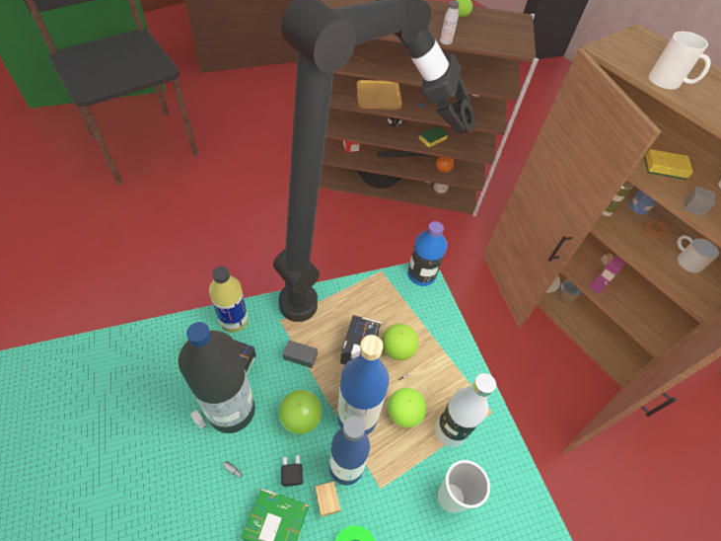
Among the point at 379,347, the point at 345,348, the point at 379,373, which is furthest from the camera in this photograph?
the point at 345,348

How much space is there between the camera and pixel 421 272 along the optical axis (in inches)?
41.31

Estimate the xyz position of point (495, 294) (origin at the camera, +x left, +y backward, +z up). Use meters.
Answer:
(-0.566, -2.017, -0.101)

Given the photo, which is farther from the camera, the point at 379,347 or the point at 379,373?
the point at 379,373

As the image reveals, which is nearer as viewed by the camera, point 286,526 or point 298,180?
point 298,180

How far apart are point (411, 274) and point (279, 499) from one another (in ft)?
1.736

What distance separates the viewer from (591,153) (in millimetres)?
1369

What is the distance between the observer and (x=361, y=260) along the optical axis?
2071 mm

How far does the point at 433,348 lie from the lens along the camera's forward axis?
3.271 feet

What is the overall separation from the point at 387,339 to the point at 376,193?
4.721 ft

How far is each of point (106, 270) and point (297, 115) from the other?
163.5cm

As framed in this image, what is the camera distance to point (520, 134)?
2644 mm

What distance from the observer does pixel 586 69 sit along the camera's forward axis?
1.331 m

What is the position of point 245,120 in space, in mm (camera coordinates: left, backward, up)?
(622, -2555, 806)

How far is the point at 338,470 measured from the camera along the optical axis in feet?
2.510

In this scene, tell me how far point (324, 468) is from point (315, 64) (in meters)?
0.659

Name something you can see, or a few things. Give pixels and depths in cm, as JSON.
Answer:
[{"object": "charger", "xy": [291, 473], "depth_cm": 81.7}, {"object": "block", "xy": [327, 499], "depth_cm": 79.9}, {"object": "bottle", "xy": [228, 300], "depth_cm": 89.0}]

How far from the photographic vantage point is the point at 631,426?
5.678ft
